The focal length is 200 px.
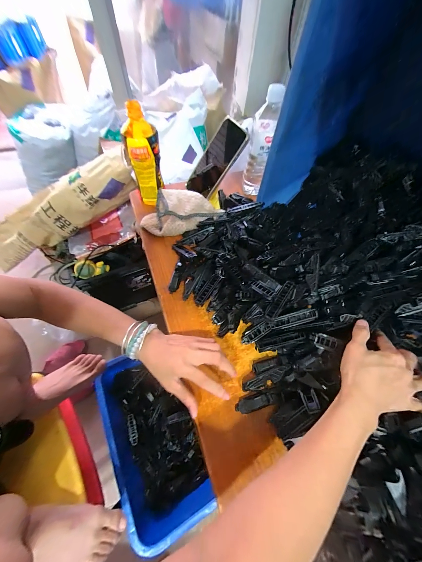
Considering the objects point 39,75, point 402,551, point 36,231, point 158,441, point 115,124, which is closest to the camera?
point 402,551

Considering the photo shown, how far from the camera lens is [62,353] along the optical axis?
2.749 feet

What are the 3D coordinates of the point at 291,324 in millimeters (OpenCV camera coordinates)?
(130, 70, 327)

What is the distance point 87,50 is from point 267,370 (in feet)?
7.777

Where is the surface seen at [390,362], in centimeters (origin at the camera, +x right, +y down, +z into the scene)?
(21.9, 9.9, 24.8)

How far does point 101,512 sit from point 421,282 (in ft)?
2.322

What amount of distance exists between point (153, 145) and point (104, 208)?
423mm

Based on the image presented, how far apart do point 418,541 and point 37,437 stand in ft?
2.011

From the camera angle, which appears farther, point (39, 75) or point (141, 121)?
point (39, 75)

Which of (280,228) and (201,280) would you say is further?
(280,228)

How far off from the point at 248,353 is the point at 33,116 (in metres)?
1.459

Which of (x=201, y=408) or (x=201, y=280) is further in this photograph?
(x=201, y=280)

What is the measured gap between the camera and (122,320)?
33.3cm

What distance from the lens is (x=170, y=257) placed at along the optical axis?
43.5cm

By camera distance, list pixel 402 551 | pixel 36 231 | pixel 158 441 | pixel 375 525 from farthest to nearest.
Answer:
1. pixel 36 231
2. pixel 158 441
3. pixel 375 525
4. pixel 402 551

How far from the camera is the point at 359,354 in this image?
26.2cm

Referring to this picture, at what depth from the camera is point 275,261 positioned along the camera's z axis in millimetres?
364

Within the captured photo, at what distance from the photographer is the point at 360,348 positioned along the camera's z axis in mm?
267

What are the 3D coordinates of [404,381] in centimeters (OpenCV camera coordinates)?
(23.3, 12.1, 24.6)

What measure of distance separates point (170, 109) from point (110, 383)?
1.277 m

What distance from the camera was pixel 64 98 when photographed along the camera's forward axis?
44.11 inches

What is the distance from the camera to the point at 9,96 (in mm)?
1004

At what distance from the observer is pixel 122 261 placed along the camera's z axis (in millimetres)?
803
